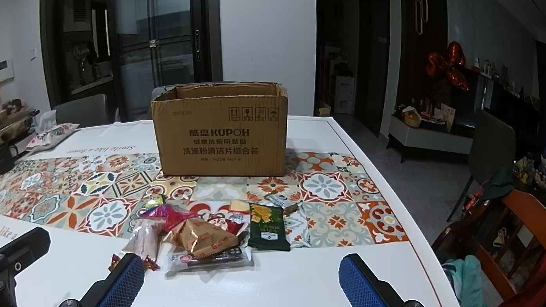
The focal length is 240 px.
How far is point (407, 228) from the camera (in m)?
0.302
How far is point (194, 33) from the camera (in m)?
1.362
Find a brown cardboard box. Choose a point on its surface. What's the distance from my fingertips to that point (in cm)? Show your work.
Where the fingertips would meet: pixel (243, 249), depth ≈ 12.9 cm
Brown cardboard box: pixel (210, 128), depth ≈ 39.7 cm
Ahead = object depth − fingertip depth = 39.7 − 12.9 = 26.8 cm
Right of the fingertips ≈ -5.3 cm
Down from the fingertips ≈ -12.9 cm
Straight-line distance = √(ahead² + right² + down²) = √(26.8² + (-5.3)² + (-12.9)²) = 30.2 cm
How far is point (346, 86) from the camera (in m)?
3.189
